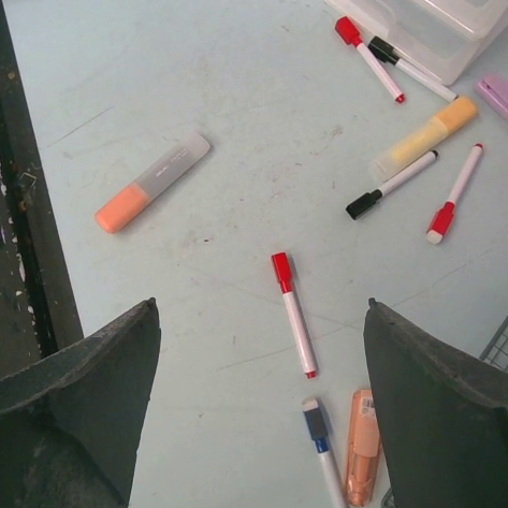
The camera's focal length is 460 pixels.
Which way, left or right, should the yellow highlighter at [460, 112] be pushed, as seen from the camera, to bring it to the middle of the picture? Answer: Left
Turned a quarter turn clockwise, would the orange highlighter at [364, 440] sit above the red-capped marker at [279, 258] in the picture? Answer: No
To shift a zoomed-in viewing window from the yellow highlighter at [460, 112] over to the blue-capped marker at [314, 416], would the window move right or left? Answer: Left
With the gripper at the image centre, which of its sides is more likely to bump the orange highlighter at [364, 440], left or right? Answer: Right
